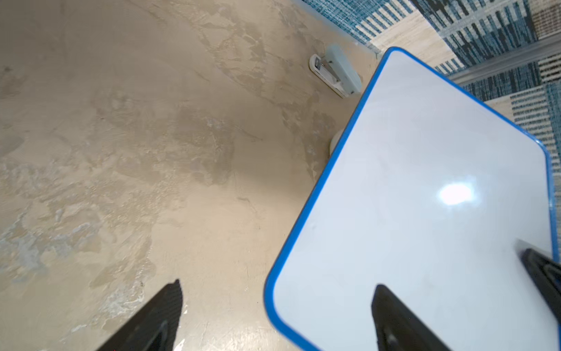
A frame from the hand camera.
### depth from camera for the spot at (46, 178)
Write numbers in words.
one hundred seventy-nine millimetres

### I need to know if the spot at (496, 39) is closer than 1000 millimetres to the camera. True or false?
true

### need distance the spot at (379, 293) to the spot at (199, 194)
Write numbers in words.
two hundred six millimetres

